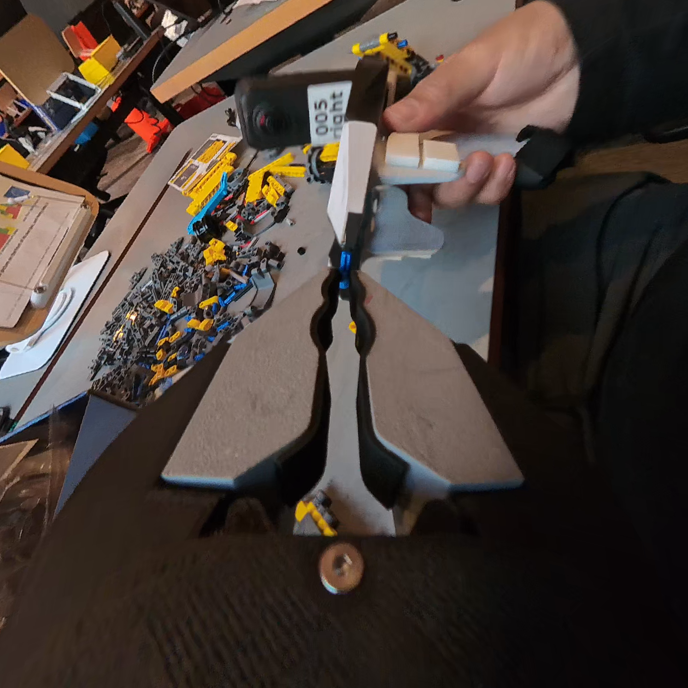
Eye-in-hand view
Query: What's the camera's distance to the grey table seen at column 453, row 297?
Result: Depth: 24.8 cm.
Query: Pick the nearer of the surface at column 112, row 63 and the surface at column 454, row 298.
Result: Should be the surface at column 454, row 298.
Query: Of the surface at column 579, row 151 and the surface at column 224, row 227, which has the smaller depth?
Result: The surface at column 224, row 227 is closest.
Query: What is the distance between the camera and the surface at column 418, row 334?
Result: The depth is 9.8 cm.
